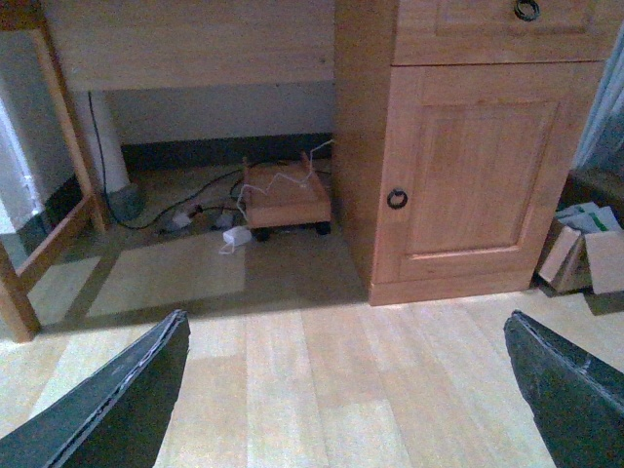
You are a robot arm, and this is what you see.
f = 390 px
Q: From this vantage point, how far off is the surface at <107, 349>? Tell me briefly.
A: 82.6 cm or so.
Q: How far from the camera would you say the cardboard box @ <581, 253> is? Tell me briefly.
A: Somewhere near 87.0 cm.
Q: What distance is the surface at <433, 206> from the camera at? Tell me briefly.
A: Estimated at 84.0 cm.
Q: What is the depth value of the surface at <437, 244>? Tell me briefly.
A: 89.1 cm.
Q: Report the depth value at the surface at <418, 189>. Answer in a sentence.
A: It's 81.2 cm away.
Q: Which one's further back, the surface at <451, 380> or the surface at <315, 207>? Answer in a sentence.
A: The surface at <315, 207> is deeper.
